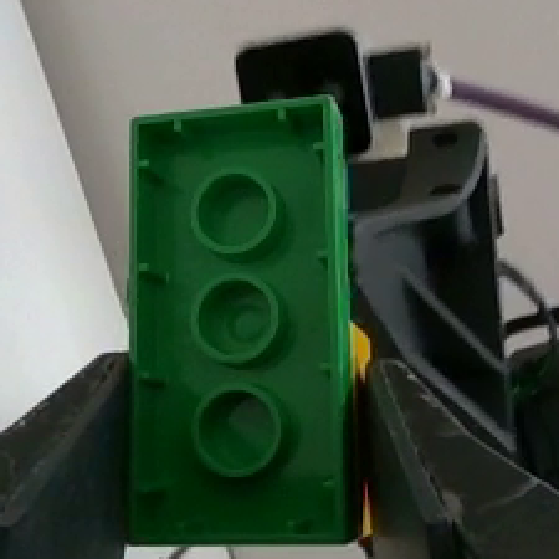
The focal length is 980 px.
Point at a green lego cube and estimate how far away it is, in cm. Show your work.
Pixel: (239, 190)
Endpoints: (244, 108), (244, 542)
Size in pixels = 542 - 108 = 434 px
True size ≈ 6.4 cm
Distance = focal length * true size / size in pixels = 980 * 6.4 / 434 = 14.5 cm
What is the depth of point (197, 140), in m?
0.151
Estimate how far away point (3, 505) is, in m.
0.088
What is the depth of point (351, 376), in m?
0.145
